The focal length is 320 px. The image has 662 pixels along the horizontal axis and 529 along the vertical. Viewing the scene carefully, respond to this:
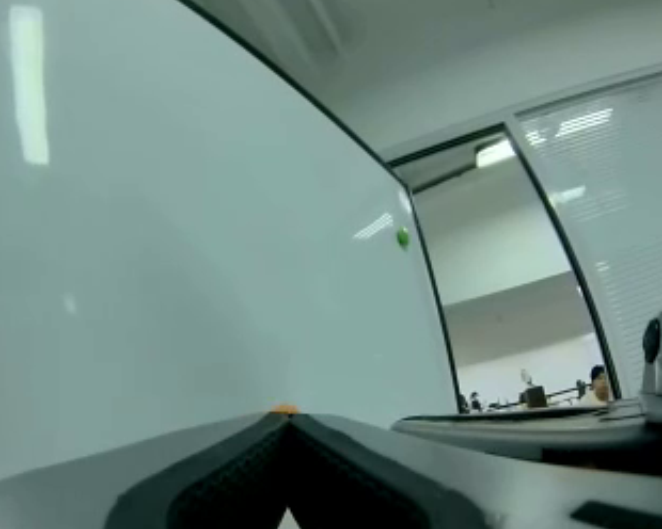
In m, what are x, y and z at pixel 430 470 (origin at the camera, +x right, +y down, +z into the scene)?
(0.024, 0.048, 0.068)

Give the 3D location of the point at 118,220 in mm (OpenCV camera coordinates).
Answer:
(-110, -23, 145)

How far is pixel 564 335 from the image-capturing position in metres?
2.521

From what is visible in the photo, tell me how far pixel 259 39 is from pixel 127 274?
6.902ft

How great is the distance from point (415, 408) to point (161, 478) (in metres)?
0.330

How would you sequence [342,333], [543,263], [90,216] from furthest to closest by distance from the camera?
[543,263] > [342,333] > [90,216]

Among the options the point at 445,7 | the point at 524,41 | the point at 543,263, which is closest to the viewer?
the point at 524,41

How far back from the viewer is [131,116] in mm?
171

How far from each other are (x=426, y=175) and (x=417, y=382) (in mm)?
3188

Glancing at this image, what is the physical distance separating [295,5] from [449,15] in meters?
0.956

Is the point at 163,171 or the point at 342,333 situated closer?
the point at 163,171

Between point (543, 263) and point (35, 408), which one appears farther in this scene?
point (543, 263)

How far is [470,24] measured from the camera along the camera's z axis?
1.598 m

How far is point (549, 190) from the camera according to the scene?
3.818 ft

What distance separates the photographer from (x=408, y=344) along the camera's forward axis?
1.246ft

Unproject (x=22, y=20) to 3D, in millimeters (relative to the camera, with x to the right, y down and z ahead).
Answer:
(-188, -157, 116)

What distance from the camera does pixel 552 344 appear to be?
8.372ft

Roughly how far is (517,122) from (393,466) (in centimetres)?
164.2

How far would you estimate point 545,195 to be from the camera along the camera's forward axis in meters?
1.167

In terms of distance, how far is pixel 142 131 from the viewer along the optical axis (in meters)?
0.175

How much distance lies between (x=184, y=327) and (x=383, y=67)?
2001 mm

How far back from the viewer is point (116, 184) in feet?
0.490

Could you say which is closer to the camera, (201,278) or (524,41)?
(201,278)
